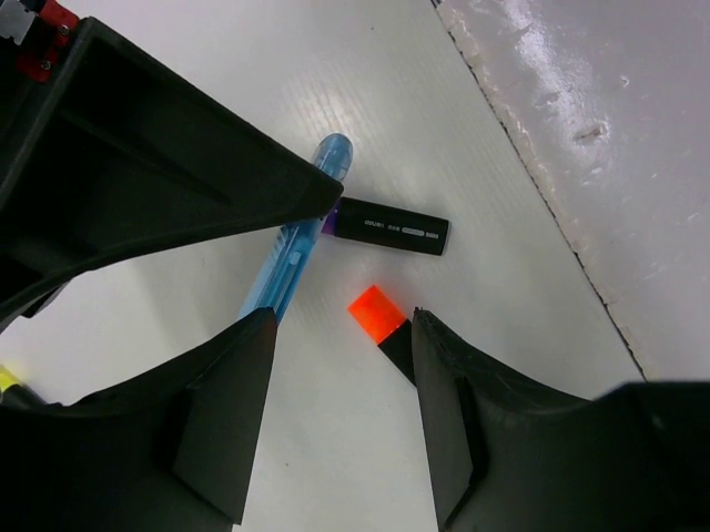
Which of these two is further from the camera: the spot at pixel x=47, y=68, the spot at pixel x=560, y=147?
the spot at pixel x=560, y=147
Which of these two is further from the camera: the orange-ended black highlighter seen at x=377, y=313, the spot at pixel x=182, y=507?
the orange-ended black highlighter seen at x=377, y=313
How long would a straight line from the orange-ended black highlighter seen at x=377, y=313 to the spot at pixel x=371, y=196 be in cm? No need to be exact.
8 centimeters
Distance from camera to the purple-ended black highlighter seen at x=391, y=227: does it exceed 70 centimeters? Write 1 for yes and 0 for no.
0
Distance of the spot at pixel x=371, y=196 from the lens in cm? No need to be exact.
30 centimeters
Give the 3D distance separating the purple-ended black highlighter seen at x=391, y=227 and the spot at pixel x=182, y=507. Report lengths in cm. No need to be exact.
22 centimeters
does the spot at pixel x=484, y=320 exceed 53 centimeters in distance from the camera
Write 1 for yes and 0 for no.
0
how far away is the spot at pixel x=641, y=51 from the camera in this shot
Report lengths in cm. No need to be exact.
25 centimeters
